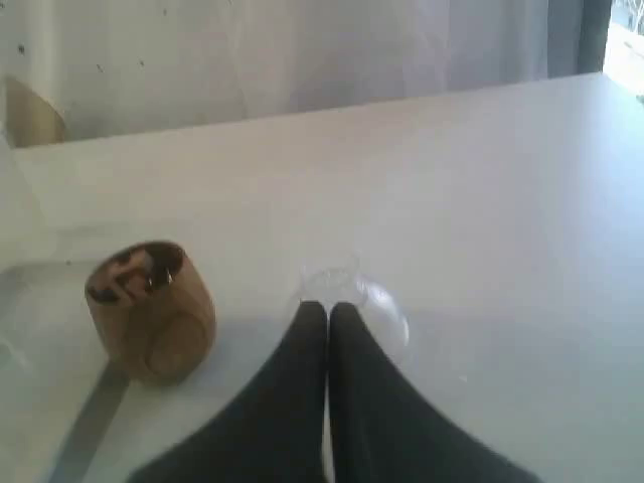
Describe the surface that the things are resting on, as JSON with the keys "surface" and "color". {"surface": "table", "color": "white"}
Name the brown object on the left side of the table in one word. Cup
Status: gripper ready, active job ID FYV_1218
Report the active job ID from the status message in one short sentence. The active job ID is FYV_1218.
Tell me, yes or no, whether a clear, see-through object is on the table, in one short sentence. Yes, there is a clear, see-through object on the table.
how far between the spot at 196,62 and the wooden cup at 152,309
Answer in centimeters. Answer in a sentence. It comes to 51.1 cm.
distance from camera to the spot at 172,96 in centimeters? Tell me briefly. Looks like 73.7 cm.
